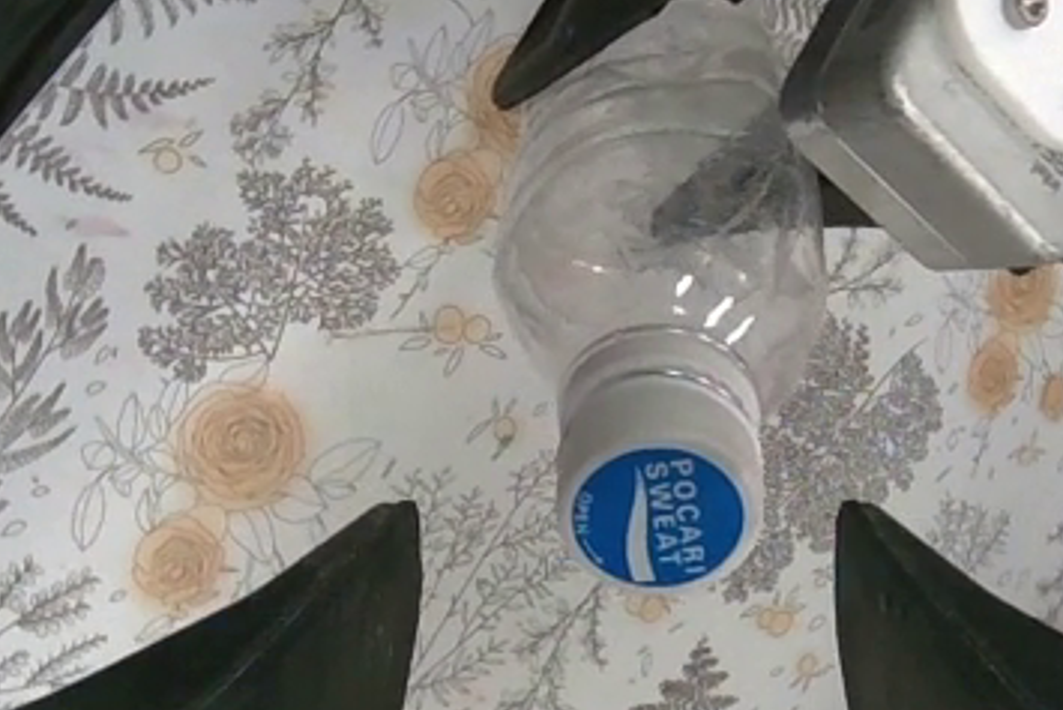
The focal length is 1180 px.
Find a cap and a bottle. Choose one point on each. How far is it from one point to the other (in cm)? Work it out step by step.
Cap: at (657, 462), depth ~ 16.1 cm
Bottle: at (657, 247), depth ~ 19.1 cm
Gap across the image ~ 3.3 cm
Depth gap = 19.1 - 16.1 = 3.0 cm
Distance = sqrt(gap across the image**2 + depth gap**2) = sqrt(3.3**2 + 3.0**2) = 4.5 cm
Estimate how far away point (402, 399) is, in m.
0.39
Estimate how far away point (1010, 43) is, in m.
0.15
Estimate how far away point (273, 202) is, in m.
0.37
